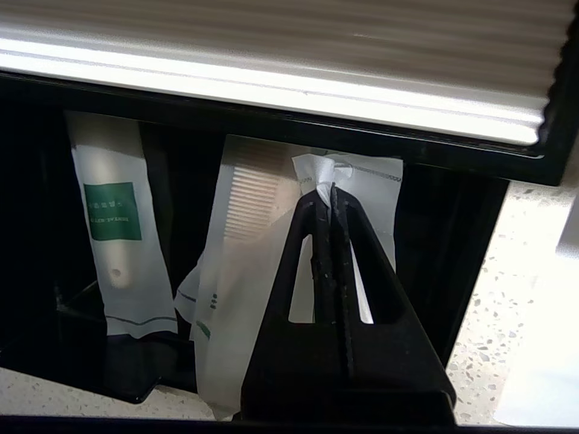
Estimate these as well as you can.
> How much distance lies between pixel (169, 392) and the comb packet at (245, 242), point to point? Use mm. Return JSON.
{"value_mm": 125}
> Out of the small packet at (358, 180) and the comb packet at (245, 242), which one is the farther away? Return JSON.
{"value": "comb packet"}
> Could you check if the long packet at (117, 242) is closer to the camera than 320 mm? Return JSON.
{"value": true}
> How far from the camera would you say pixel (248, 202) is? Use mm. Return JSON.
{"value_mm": 157}
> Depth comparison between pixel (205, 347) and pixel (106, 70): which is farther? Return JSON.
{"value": "pixel (205, 347)"}
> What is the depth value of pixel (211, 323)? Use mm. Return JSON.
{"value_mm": 182}
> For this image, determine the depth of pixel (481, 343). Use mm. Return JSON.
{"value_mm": 199}
